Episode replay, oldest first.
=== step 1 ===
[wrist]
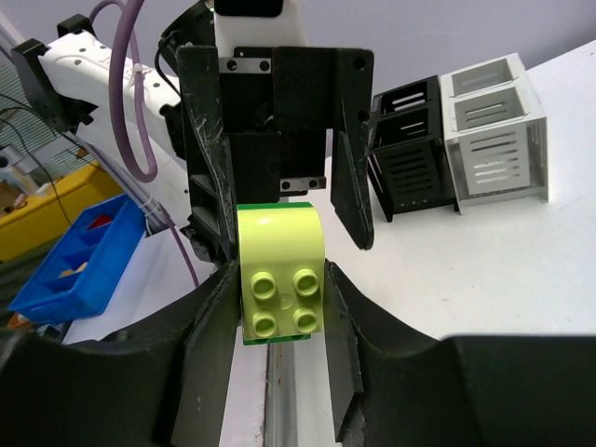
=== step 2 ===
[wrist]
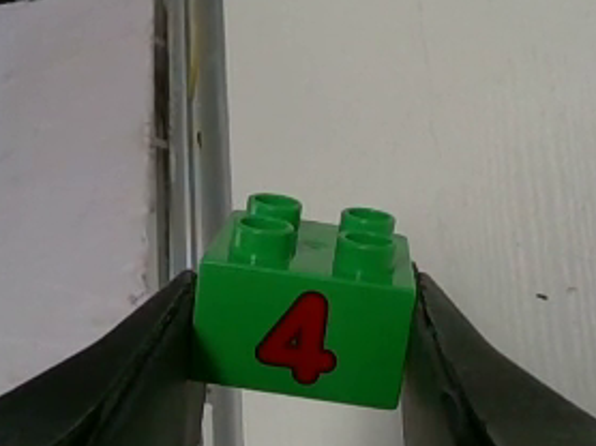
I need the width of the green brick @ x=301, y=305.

0.031m.

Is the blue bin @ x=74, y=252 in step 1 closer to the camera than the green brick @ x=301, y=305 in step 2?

No.

